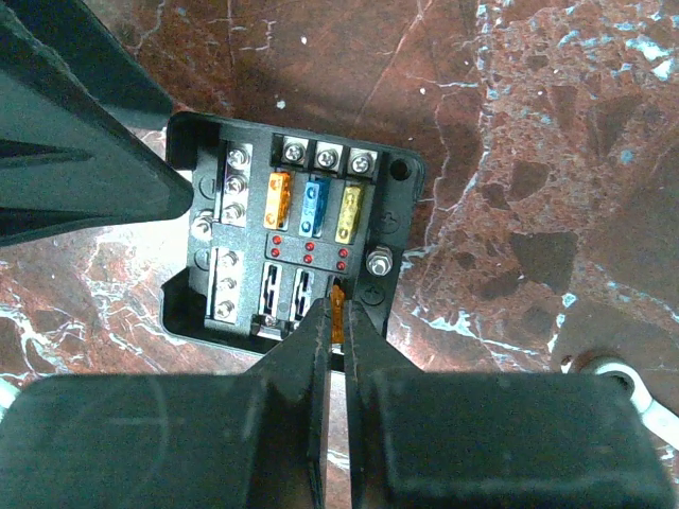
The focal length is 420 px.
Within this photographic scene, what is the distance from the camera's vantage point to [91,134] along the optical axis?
0.11 m

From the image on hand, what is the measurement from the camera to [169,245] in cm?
18.6

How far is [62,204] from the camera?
114mm

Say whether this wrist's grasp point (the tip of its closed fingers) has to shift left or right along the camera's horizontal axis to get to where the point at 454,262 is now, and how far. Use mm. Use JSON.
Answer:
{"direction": "right", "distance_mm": 52}

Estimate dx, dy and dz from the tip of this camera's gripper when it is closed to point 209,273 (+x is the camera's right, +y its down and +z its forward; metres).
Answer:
(-0.044, -0.012, 0.008)

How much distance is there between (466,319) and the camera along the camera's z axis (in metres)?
0.18

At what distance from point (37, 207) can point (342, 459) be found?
0.551 ft

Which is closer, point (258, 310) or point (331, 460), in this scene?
point (258, 310)

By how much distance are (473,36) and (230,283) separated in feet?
0.41

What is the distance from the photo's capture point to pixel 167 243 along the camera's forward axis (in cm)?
18.6

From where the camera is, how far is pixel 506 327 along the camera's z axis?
17.5 cm

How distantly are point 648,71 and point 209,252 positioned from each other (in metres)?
0.17

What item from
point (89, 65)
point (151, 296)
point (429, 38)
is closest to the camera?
point (89, 65)

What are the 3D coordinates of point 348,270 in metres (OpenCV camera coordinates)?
(0.002, 0.005, 0.151)

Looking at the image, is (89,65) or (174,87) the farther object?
(174,87)

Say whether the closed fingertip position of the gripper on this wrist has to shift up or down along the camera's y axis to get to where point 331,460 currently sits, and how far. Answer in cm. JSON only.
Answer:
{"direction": "down", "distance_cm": 8.2}

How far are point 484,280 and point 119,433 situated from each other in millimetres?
158

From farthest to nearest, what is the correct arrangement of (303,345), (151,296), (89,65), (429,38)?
(151,296), (429,38), (89,65), (303,345)

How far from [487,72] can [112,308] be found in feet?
0.63

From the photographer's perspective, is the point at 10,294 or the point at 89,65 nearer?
the point at 89,65

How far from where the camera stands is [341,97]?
159 millimetres

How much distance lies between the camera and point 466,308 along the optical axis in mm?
175

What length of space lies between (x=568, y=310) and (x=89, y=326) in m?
0.22

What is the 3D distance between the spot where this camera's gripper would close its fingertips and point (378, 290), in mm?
23

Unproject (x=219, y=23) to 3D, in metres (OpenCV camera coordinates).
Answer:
(-0.047, -0.090, 0.158)

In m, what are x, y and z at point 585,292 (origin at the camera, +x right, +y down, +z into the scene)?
(0.098, 0.014, 0.166)

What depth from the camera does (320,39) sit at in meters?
0.15
